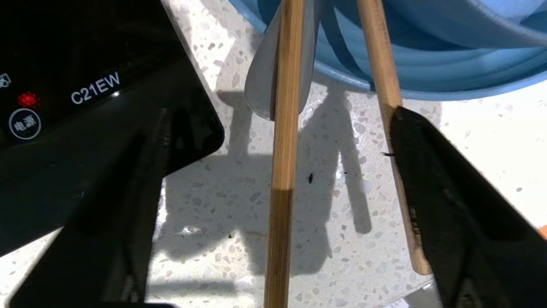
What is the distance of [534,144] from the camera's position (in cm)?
17.3

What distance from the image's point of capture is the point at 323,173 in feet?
0.54

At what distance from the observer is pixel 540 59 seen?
14.6cm

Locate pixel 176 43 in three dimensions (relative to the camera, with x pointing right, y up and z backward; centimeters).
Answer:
(-4.0, 4.5, -15.0)

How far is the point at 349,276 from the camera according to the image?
0.563 ft

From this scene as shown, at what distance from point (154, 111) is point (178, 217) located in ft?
0.15

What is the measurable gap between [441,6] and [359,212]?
8.7 centimetres

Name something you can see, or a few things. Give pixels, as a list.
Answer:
- chopsticks [284,102]

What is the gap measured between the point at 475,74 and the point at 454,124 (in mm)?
27

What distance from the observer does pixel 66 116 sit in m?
0.15

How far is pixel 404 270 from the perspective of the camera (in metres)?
0.17

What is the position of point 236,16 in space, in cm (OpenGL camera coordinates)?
(-1.6, 5.7, -15.6)

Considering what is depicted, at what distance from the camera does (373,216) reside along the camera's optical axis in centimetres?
16.9

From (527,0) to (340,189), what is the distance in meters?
0.10

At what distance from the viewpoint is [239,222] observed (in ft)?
0.54
